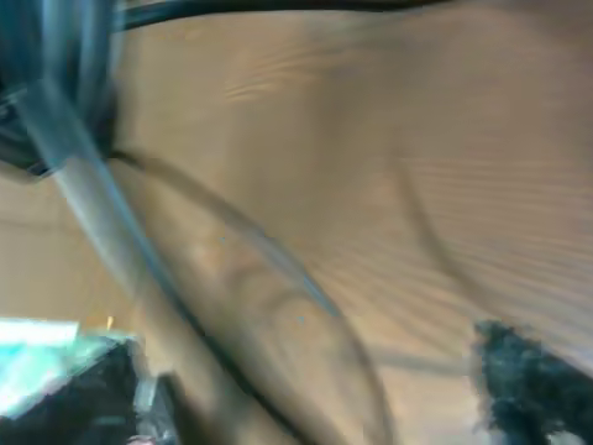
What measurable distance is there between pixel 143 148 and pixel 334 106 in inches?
24.39

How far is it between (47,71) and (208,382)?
1.266 ft

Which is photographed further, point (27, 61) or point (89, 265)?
point (89, 265)

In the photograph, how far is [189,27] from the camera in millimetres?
850

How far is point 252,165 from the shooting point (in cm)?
45.5

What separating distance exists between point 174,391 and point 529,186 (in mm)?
498

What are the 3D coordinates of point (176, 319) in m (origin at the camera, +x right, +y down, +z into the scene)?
(-0.180, 0.145, 0.600)

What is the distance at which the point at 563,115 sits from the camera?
6.69 inches

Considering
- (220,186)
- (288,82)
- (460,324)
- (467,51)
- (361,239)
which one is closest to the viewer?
(460,324)

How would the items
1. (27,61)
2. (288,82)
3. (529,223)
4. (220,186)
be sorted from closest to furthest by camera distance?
(27,61) → (529,223) → (288,82) → (220,186)

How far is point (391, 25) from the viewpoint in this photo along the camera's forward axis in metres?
0.28

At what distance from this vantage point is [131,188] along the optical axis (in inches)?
32.90

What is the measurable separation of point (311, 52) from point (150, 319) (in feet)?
1.90

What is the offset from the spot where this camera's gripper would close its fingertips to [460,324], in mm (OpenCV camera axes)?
(80, 16, 101)

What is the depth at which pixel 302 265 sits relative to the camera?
0.33m

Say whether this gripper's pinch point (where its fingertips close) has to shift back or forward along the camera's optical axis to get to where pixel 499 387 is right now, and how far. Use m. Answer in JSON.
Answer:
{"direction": "back", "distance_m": 0.018}

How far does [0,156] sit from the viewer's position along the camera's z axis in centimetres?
17.6

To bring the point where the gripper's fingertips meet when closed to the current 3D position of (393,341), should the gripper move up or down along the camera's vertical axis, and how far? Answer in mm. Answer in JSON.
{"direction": "down", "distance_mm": 34}

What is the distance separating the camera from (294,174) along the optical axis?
1.197ft

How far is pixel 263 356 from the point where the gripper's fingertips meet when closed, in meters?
0.28

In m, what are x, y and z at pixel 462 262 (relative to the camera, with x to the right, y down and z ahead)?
(0.083, 0.020, 0.200)

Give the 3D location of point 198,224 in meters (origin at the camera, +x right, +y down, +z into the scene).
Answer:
(-0.145, 0.003, 0.593)

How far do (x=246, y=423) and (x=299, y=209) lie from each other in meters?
0.20

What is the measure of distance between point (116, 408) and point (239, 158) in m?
0.42

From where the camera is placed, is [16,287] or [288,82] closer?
[288,82]

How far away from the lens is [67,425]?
0.07 m

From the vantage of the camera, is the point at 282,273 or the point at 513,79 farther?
the point at 282,273
